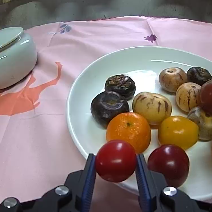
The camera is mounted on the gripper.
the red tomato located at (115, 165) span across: 27 millimeters
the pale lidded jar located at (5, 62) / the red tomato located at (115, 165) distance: 254 millimeters
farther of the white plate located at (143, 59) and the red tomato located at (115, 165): the white plate
